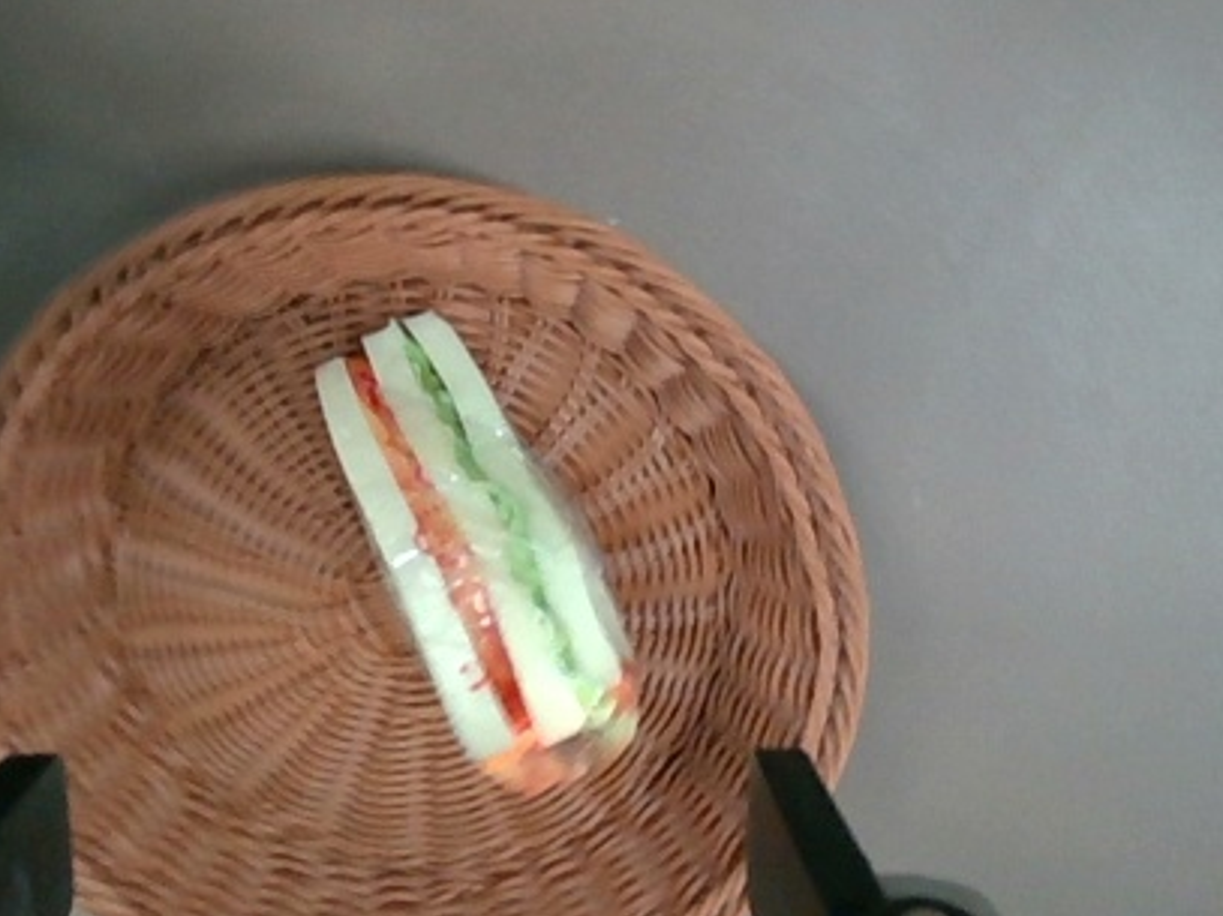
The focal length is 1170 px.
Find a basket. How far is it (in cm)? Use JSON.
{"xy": [163, 854], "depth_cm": 40.9}
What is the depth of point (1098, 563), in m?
0.409
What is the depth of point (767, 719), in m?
0.386
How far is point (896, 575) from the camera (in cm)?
41.3
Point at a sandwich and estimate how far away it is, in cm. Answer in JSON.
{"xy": [479, 548], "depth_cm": 32.1}
